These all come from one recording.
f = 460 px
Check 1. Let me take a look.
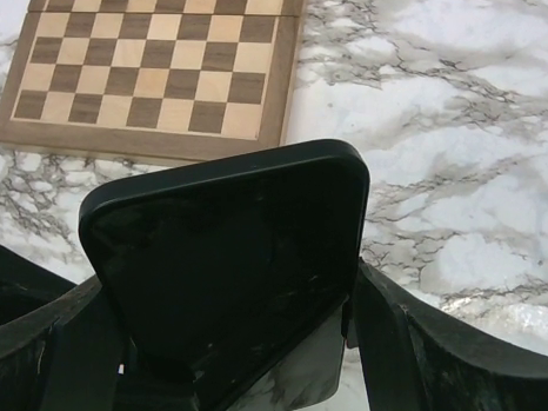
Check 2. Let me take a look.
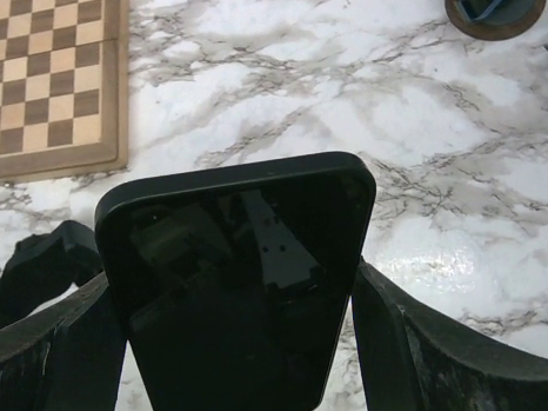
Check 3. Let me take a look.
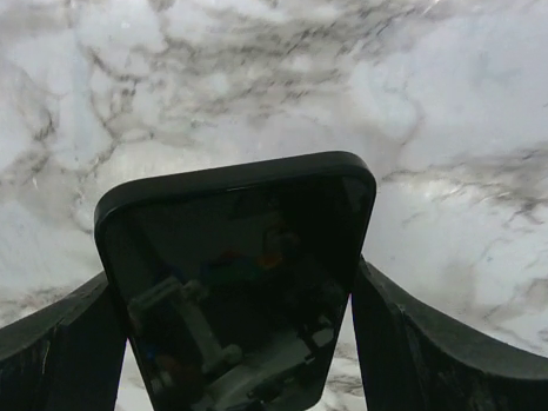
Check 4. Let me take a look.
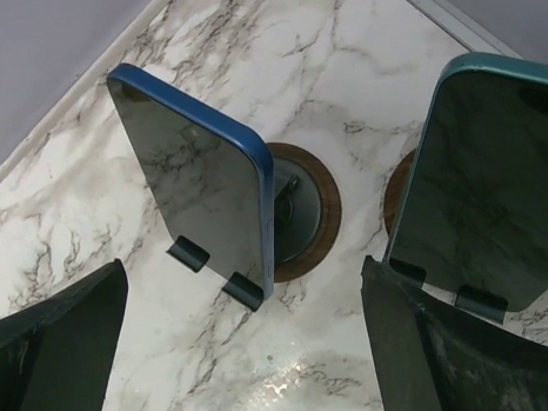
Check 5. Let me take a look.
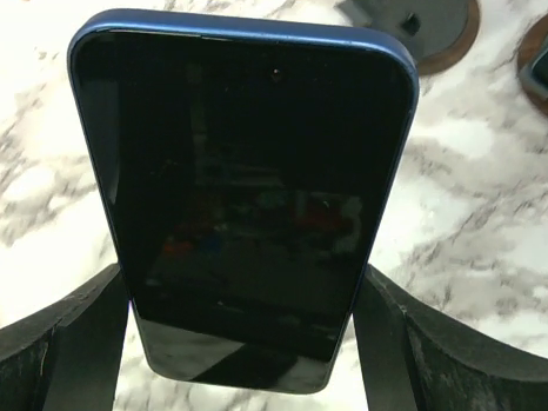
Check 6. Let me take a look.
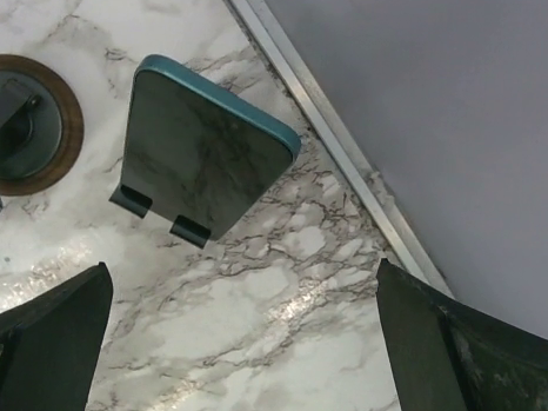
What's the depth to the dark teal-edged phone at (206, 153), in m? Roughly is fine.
about 0.20 m
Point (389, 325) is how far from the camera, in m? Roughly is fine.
about 0.13 m
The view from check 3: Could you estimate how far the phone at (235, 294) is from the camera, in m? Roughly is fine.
about 0.14 m
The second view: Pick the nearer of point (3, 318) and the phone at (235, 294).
the phone at (235, 294)
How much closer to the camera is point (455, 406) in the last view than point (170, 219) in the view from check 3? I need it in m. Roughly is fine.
0.02 m
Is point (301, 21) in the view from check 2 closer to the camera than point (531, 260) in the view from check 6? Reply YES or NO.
NO
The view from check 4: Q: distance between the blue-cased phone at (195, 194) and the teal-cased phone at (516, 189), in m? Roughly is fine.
about 0.13 m
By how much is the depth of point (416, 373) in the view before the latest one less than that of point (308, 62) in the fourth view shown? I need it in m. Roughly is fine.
0.23 m
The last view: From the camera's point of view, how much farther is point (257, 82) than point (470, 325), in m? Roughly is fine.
about 0.24 m
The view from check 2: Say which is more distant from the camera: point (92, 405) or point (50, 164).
point (50, 164)
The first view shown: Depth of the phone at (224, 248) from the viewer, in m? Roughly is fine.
about 0.12 m
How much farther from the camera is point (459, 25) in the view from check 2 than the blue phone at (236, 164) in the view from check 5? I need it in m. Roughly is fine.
0.36 m
